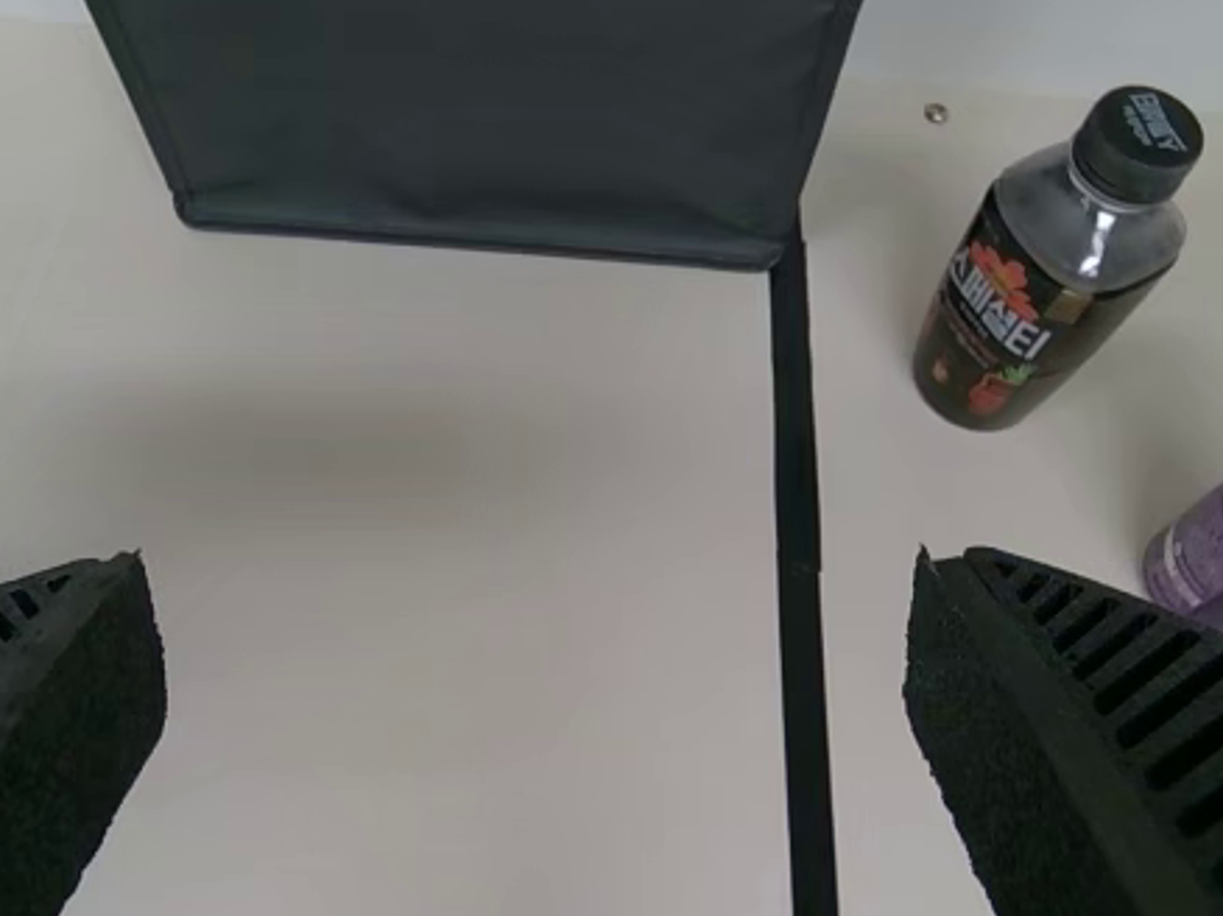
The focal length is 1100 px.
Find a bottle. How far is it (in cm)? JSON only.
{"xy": [1079, 227], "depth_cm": 40.1}
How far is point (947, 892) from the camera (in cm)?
42.2
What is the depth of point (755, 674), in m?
0.454
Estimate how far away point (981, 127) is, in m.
0.598
